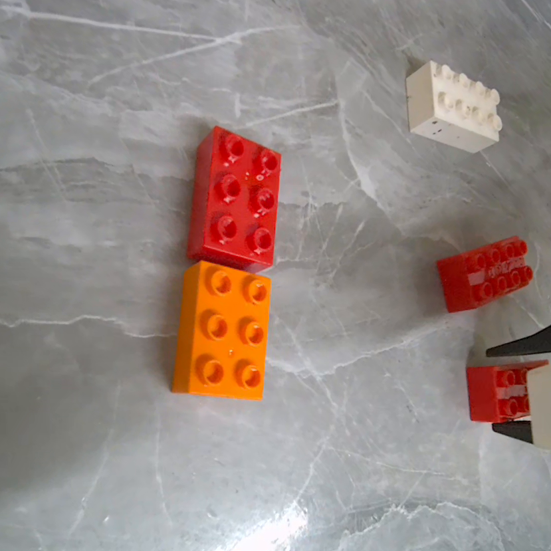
### Exchanging the orange brick at (224, 323) with the white brick at (454, 115), does the white brick at (454, 115) travel toward the image's left or right side?
Left.

### If this photo were printed on thin paper and viewed through the back against a light, would the white brick at (454, 115) appear to the left or right of the orange brick at (224, 323)?
Left.

### Moving at the same steady speed straight from the camera, which could the gripper reach first, the white brick at (454, 115) or the orange brick at (224, 323)?
The orange brick.

### If the photo is trimmed a little at a time from the bottom, which of the white brick at (454, 115) or the orange brick at (224, 323) gets cut off first?
The orange brick.

### Suppose the orange brick at (224, 323) were placed in the white brick at (454, 115)'s spot. Would it appear larger in the camera image than it does now?
No.

